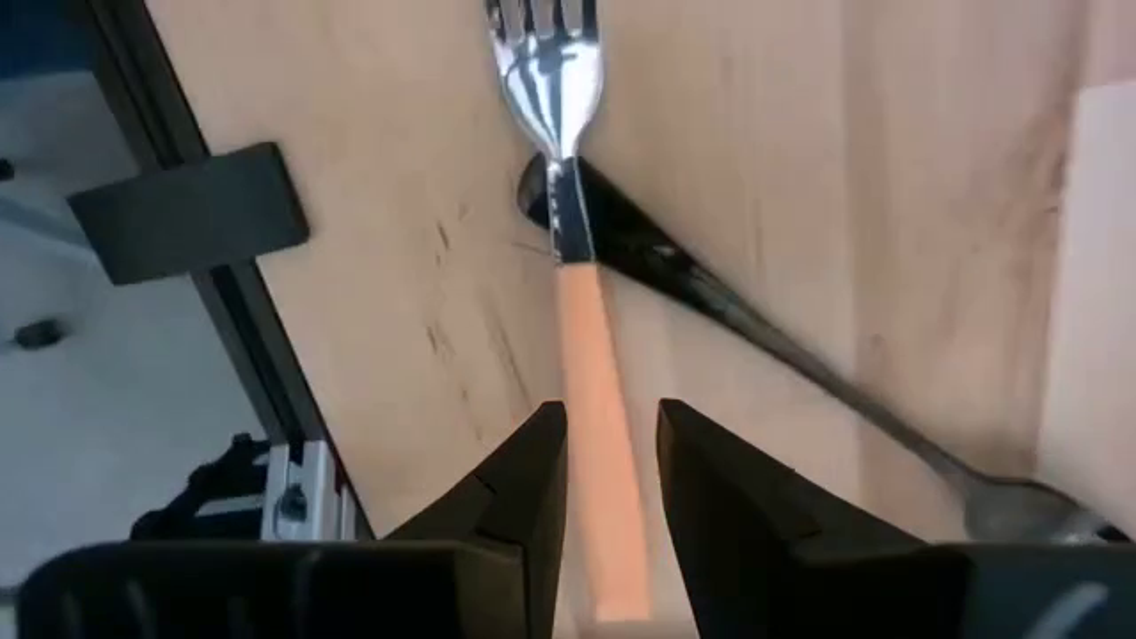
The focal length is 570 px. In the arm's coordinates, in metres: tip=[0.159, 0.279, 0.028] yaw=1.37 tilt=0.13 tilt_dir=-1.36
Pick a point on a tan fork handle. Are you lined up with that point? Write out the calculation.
Tan fork handle: pixel (600, 460)
Where the gripper would land: (625, 334)
Offset right in the picture ≈ -0.005 m
Offset up in the picture ≈ -0.033 m
Picture right, in the arm's axes = (cos(yaw), sin(yaw)) = (cos(1.37), sin(1.37)) = (0.199, 0.980)
Picture up, in the arm's axes = (-sin(yaw), cos(yaw)) = (-0.980, 0.199)
Move = offset right × picture right + offset up × picture up = -0.005 × (0.199, 0.980) + (-0.033) × (-0.980, 0.199) = (0.031, -0.011) m
Target = tip + move = (0.159, 0.279) + (0.031, -0.011) = (0.190, 0.268) m
Distance to move = √(0.031² + (-0.011)²) = 0.033 m
Lined up (within 0.02 m)? 0.033 ≥ 0.02, so no
